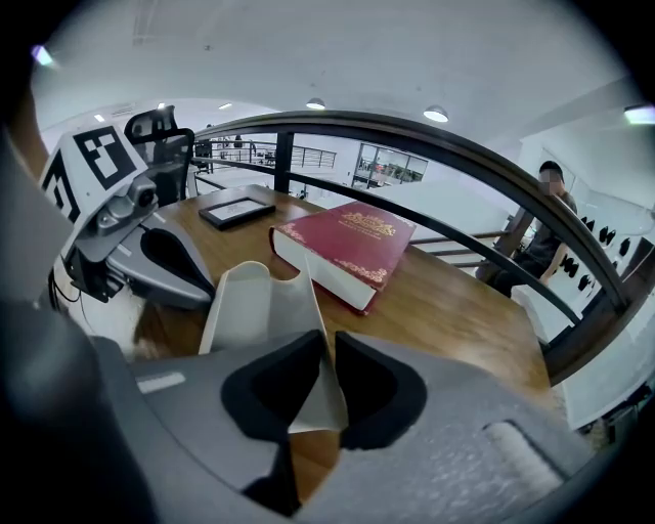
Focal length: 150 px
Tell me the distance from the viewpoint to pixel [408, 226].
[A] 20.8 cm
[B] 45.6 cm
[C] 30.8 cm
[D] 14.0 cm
[C] 30.8 cm
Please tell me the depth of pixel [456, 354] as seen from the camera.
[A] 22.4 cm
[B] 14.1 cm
[B] 14.1 cm
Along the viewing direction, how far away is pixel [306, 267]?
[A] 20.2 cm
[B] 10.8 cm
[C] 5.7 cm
[A] 20.2 cm
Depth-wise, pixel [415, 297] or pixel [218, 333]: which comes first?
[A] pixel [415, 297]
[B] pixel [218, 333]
[B] pixel [218, 333]
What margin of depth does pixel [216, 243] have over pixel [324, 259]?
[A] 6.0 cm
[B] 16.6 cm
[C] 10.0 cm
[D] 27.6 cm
[A] 6.0 cm
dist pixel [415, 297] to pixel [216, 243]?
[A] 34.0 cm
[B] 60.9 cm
[A] 34.0 cm
